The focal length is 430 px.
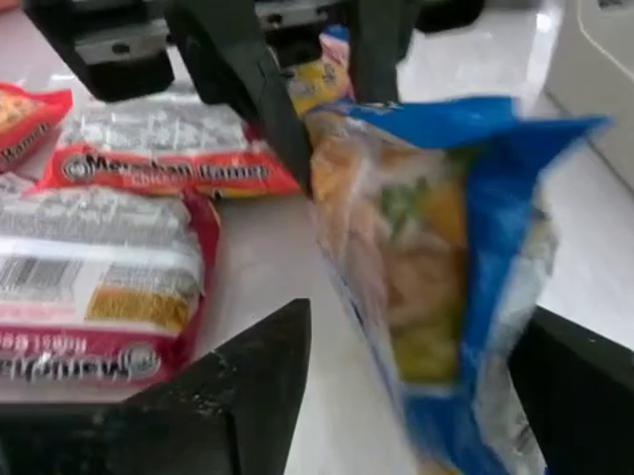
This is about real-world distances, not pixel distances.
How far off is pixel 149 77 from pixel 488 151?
6.74 inches

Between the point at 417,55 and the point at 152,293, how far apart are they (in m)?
0.300

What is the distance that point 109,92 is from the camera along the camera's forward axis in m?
0.192

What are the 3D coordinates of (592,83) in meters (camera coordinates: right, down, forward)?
(0.180, -0.102, 0.265)

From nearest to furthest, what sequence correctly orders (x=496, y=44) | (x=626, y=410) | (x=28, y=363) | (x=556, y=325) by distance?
(x=626, y=410) → (x=556, y=325) → (x=28, y=363) → (x=496, y=44)

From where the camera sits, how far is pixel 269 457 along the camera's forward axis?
0.252 feet

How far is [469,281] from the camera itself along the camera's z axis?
0.254 ft

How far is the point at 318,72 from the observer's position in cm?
23.6

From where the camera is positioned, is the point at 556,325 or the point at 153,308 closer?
the point at 556,325

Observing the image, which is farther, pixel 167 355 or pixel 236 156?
pixel 236 156

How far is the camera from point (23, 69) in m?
0.364

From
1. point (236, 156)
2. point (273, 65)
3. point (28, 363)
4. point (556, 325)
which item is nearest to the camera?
point (556, 325)

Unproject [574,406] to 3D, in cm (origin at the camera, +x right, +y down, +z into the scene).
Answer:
(4.5, 3.0, 7.1)

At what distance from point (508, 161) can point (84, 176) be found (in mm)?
219

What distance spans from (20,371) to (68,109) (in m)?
0.193

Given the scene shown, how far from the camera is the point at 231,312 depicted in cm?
21.3

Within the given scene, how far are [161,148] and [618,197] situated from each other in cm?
27.2

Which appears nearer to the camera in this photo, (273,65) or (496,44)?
(273,65)

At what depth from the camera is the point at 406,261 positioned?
0.080 metres

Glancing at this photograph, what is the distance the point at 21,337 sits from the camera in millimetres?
176

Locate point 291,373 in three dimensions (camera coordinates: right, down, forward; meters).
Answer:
(-0.005, 0.027, 0.087)

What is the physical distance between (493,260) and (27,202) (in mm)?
216

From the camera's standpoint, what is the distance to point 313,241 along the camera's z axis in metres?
0.238
